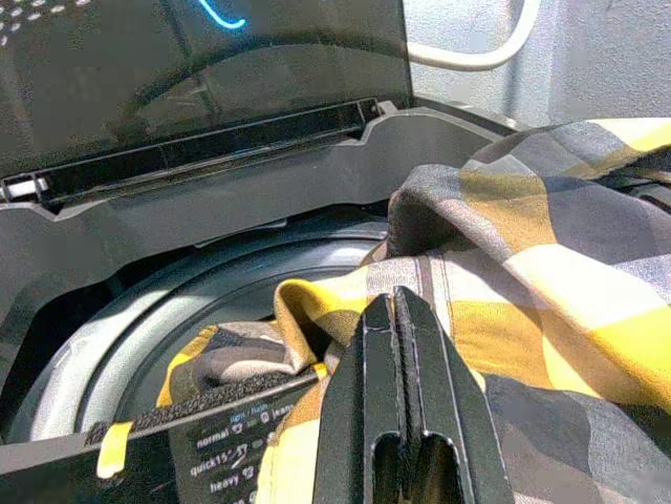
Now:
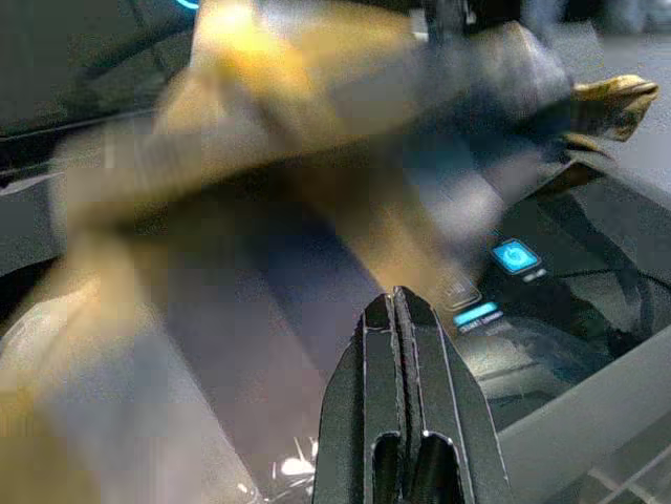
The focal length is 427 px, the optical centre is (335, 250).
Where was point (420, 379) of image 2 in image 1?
on the gripper
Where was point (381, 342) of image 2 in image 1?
on the gripper
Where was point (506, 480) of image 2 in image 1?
on the gripper
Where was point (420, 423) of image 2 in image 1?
on the gripper
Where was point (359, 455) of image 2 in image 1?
on the gripper
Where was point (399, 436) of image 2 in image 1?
on the gripper
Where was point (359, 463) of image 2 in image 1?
on the gripper
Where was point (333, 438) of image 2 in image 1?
on the gripper
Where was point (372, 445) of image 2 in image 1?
on the gripper
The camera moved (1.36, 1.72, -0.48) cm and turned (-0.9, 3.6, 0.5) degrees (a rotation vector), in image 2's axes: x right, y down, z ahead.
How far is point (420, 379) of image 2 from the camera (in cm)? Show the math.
In image 1: it moves with the camera, so can't triangulate
Depth: about 7.5 cm
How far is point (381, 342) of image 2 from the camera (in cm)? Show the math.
In image 1: it moves with the camera, so can't triangulate
Depth: about 8.3 cm
